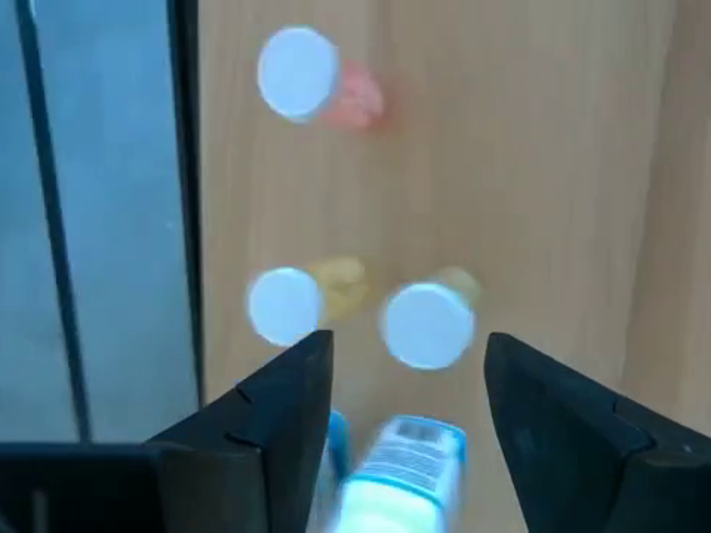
> A person stands opposite the camera, facing it. Is 'reach right from the small white bottle near <402, 487>' the right advice for getting the white ribbed cap near <283, 298>?
yes
> In image pixels, stepping by dx = x of the small white bottle near <402, 487> minus x of the white ribbed cap near <283, 298> moves you which way, right or left?
right
> With scissors working down from the picture's top, which of the white ribbed cap near <283, 298> or the small white bottle near <402, 487> do they reach first?
the white ribbed cap
